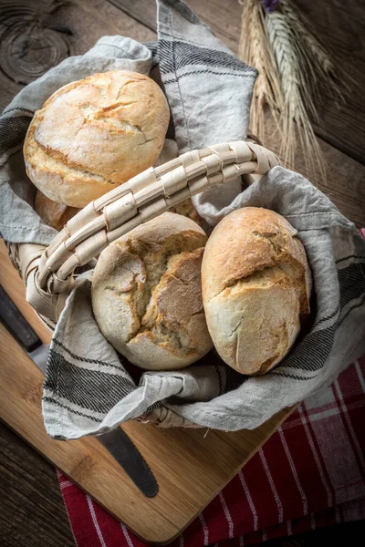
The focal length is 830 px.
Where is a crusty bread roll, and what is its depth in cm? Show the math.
Pixel: (255, 289)
Edges: (253, 373), (255, 207)
Size in pixels = √((255 - 253)² + (373 - 207)²) = 166 px
Physical size ≈ 12.1 cm
Distance = focal length · physical size / size in pixels = 830 · 12.1 / 166 = 60.5 cm
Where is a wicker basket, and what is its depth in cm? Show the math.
Pixel: (123, 220)
Edges: (30, 302), (241, 140)
Size in pixels = √((241 - 30)² + (302 - 140)²) = 266 px
Physical size ≈ 18.7 cm
Distance = focal length · physical size / size in pixels = 830 · 18.7 / 266 = 58.3 cm
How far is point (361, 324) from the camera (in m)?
0.71
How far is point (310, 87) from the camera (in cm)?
88.8
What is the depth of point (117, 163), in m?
0.65
